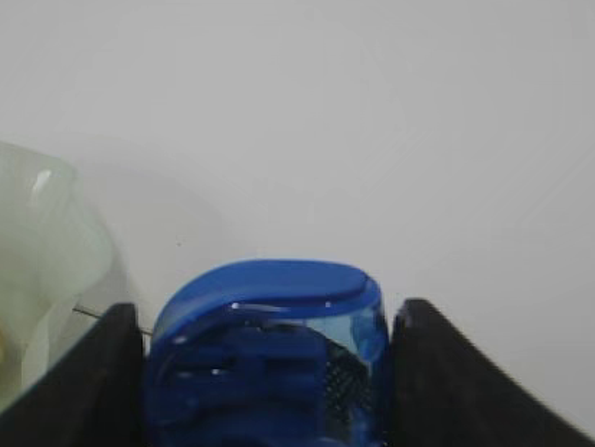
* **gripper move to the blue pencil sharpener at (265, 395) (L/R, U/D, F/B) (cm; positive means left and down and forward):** (+0.0, +0.6, -1.1)
